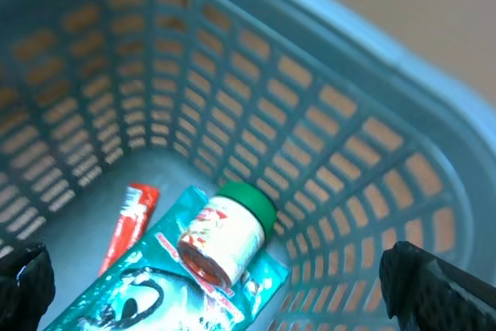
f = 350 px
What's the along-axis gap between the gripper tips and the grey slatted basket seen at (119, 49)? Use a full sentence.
The forward distance from the fingertips along the gripper's pointing direction to the grey slatted basket seen at (119, 49) is 7.7 in.
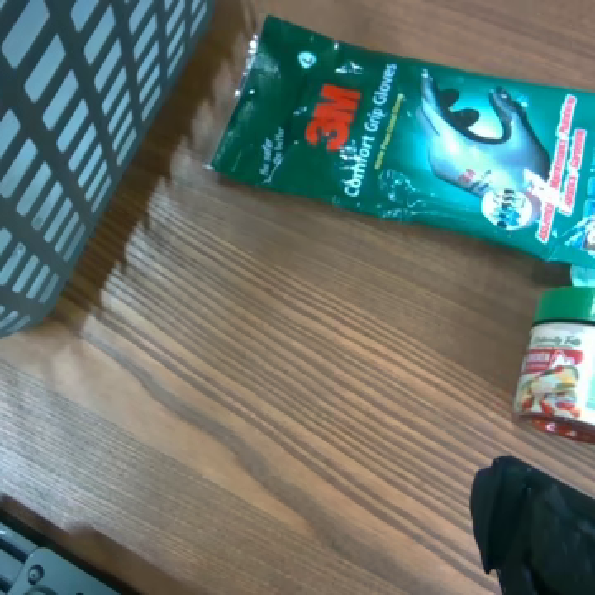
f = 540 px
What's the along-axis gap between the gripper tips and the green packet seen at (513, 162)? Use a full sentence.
The forward distance from the fingertips along the gripper's pointing direction to the green packet seen at (513, 162) is 11.8 in.
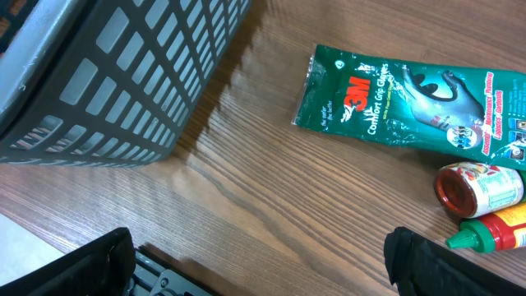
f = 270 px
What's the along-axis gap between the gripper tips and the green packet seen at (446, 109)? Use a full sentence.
The forward distance from the fingertips along the gripper's pointing direction to the green packet seen at (446, 109) is 10.2 in.
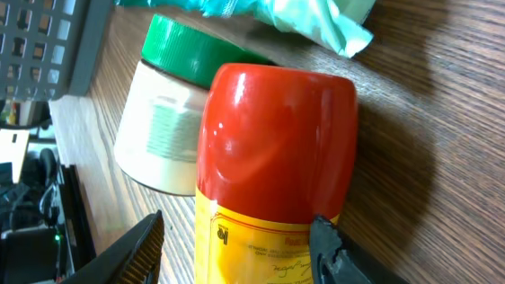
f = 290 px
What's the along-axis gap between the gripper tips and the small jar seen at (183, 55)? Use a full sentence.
The forward distance from the fingertips along the gripper's pointing direction to the small jar seen at (183, 55) is 2.3 in.
